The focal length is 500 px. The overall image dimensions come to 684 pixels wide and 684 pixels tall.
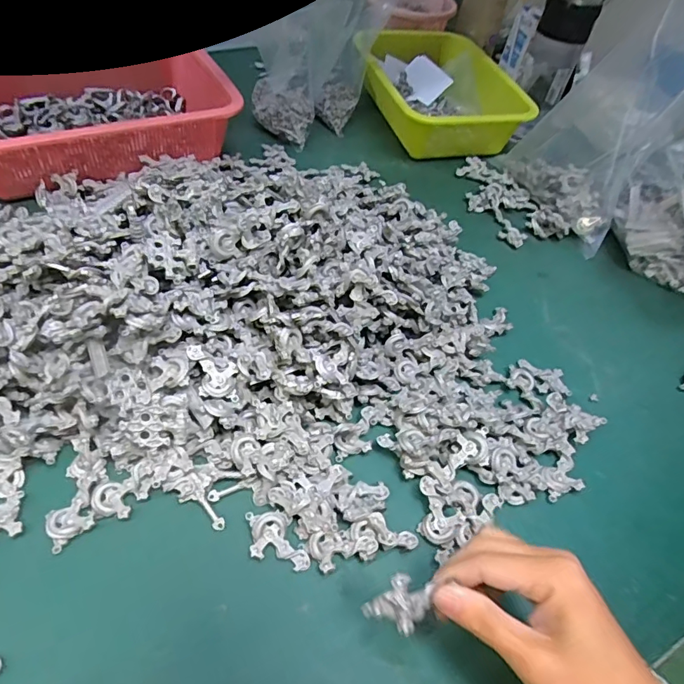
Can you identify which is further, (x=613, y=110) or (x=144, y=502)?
(x=613, y=110)

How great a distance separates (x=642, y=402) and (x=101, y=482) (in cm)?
44.7

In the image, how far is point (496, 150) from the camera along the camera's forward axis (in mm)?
712

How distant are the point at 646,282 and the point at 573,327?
0.475 feet

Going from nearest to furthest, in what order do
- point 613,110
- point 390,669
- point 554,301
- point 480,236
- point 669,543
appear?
point 390,669 < point 669,543 < point 554,301 < point 480,236 < point 613,110

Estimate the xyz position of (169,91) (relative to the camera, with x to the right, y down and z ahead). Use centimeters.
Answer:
(-24.0, -34.8, 69.1)

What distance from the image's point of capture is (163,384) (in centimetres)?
35.8

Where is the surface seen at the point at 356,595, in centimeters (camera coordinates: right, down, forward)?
(0.9, 16.3, 32.0)

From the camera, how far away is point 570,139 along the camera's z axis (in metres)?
0.816

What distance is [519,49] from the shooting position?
847 mm

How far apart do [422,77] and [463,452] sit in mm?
664

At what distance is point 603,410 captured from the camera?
439mm

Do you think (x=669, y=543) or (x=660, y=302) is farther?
(x=660, y=302)

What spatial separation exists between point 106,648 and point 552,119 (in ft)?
3.110

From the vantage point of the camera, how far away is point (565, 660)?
0.735ft

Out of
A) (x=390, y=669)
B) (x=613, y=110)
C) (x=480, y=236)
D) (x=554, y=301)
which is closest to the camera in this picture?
(x=390, y=669)

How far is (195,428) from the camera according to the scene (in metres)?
0.358

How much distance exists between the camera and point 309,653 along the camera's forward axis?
0.300 meters

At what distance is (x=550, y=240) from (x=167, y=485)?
1.648 ft

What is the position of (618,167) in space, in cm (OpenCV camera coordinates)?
(32.4, -20.5, 58.3)

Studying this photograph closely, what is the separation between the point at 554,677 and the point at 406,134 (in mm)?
625

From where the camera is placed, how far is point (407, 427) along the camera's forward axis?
0.390 meters

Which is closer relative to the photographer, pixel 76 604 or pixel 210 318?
pixel 76 604
